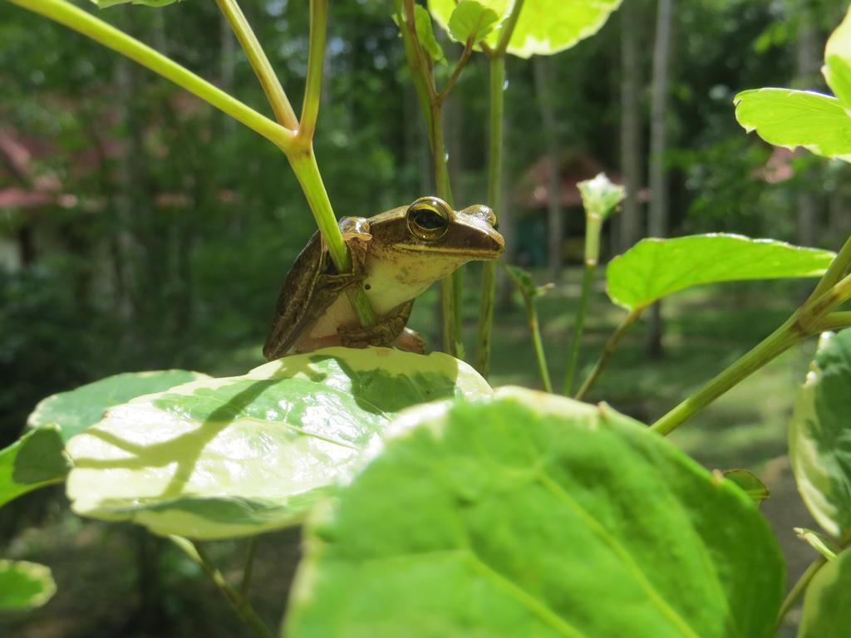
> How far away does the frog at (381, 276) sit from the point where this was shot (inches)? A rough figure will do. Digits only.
9
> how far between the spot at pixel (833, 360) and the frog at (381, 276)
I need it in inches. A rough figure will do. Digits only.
4
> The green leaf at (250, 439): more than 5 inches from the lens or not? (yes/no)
yes
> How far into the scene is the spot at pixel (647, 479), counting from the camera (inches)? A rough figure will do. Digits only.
6
